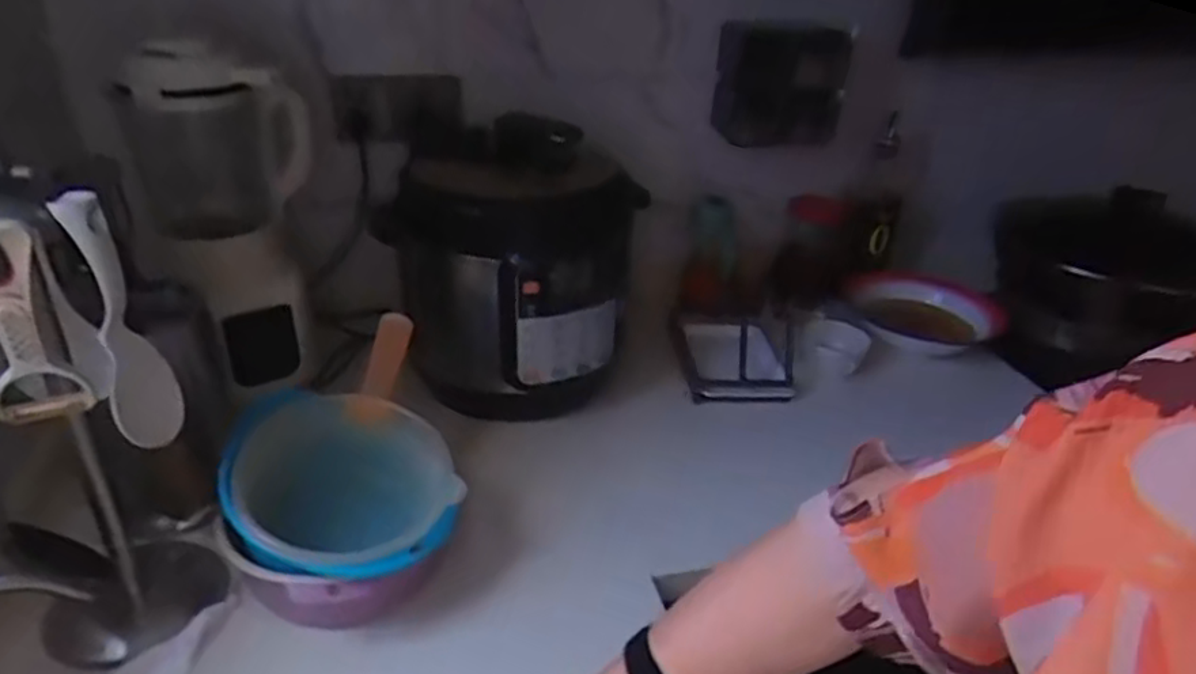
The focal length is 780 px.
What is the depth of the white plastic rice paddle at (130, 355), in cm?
57.3
